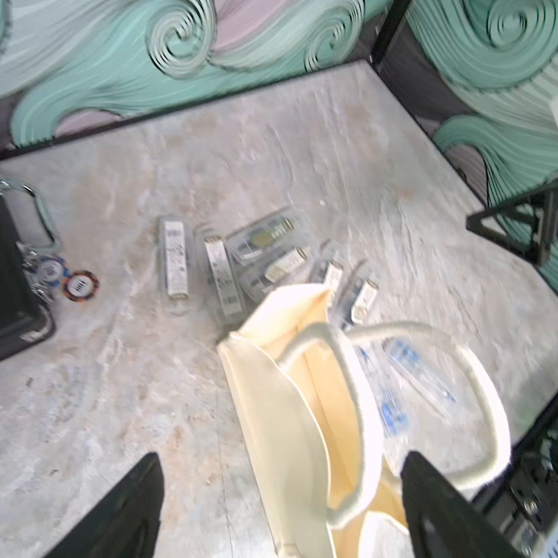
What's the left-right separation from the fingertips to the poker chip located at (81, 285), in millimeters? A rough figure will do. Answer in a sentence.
The off-center distance of the poker chip located at (81, 285) from the gripper centerline is 259 mm left.
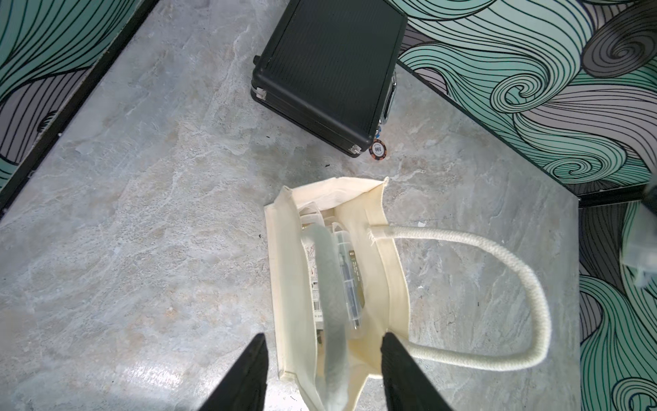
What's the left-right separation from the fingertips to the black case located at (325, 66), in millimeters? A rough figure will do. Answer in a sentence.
The off-center distance of the black case from the gripper centerline is 2 mm right.
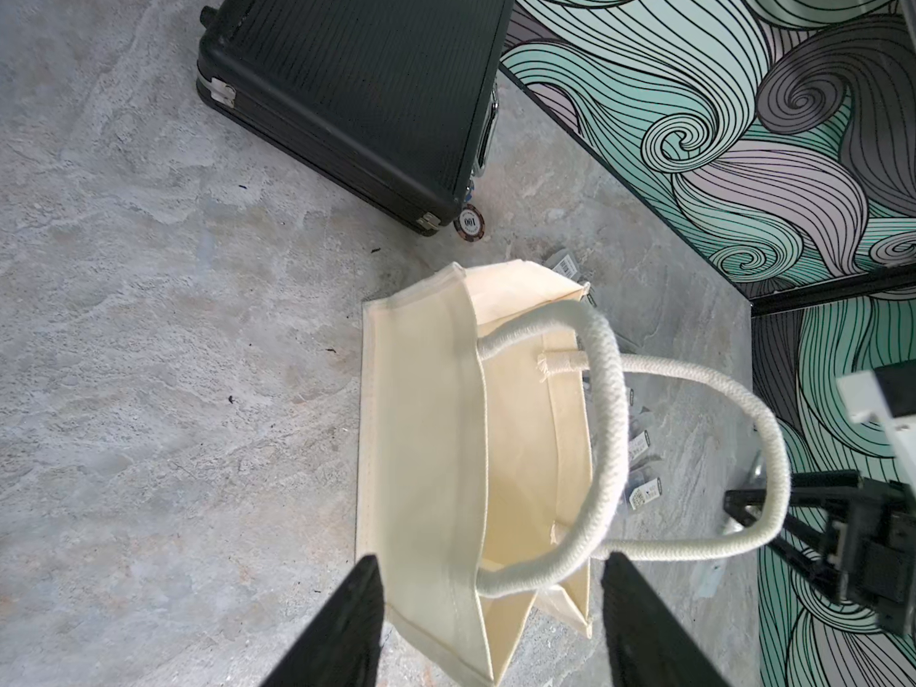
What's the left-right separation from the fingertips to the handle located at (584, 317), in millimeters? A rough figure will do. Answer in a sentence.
The off-center distance of the handle located at (584, 317) from the gripper centerline is 37 mm right.
